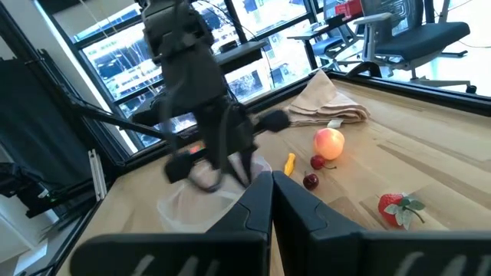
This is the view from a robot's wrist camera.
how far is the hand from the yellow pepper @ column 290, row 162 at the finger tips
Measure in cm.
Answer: Estimated at 32.8 centimeters.
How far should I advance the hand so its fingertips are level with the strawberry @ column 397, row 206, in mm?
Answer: It's 113 millimeters.
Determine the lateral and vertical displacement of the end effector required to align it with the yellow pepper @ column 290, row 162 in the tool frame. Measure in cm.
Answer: Move the gripper 6.0 centimeters right and 13.3 centimeters down.
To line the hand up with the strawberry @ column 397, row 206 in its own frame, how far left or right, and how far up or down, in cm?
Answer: Aligning the claw with the strawberry @ column 397, row 206 in gripper coordinates takes 13.8 centimeters right and 9.5 centimeters down.
